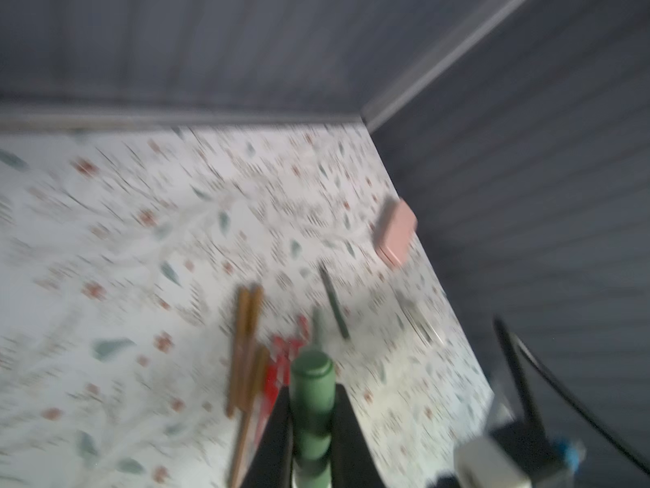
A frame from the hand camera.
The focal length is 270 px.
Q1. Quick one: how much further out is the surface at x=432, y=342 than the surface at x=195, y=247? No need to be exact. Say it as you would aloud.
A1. Twenty-seven centimetres

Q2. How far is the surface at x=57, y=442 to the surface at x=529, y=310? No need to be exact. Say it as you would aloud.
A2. Eighty-two centimetres

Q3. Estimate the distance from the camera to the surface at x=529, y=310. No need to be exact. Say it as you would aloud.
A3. Sixty-six centimetres

